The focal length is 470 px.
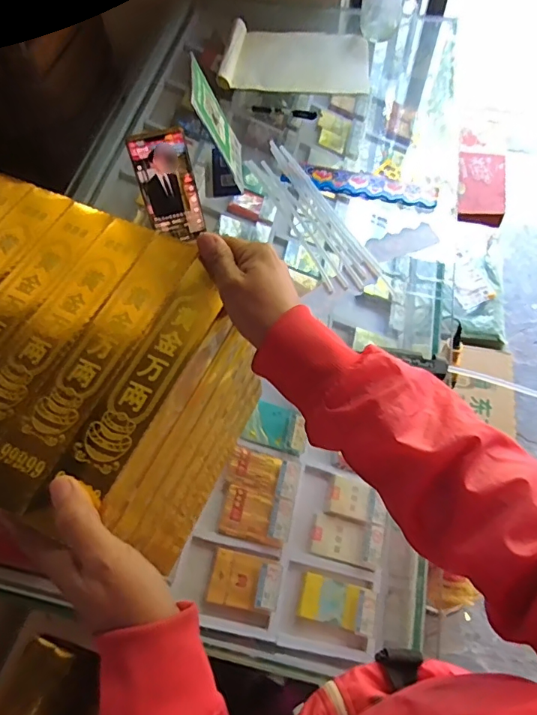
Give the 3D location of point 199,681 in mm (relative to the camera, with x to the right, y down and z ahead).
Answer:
(-40, 189, 276)

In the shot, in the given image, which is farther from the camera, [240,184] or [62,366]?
[240,184]

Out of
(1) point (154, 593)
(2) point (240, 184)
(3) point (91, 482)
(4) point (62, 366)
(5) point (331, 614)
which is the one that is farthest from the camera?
(2) point (240, 184)

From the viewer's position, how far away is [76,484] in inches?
11.48

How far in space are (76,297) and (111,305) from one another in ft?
0.091

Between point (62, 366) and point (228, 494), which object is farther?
point (228, 494)

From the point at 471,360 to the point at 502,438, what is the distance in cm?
52.0

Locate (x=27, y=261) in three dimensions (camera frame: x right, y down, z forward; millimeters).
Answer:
(-194, -77, 380)

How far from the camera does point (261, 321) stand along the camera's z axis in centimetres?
33.4

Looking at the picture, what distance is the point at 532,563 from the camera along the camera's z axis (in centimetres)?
26.8

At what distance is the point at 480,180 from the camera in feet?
3.406

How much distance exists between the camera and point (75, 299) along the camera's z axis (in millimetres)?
363

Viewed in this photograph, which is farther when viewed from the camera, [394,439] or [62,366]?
[62,366]

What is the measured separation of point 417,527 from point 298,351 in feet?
0.461

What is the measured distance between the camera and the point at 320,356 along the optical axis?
31.8cm

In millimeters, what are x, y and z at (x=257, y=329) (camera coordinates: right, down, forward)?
(-8, -20, 337)

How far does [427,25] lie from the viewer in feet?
3.130

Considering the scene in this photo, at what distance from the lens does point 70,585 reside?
0.268 meters

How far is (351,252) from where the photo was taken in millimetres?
681

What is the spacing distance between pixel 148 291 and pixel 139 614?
22.1cm

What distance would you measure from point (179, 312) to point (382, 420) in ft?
0.550

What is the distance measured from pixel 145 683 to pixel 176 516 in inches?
7.75

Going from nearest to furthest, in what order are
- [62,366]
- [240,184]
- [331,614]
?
[62,366], [331,614], [240,184]
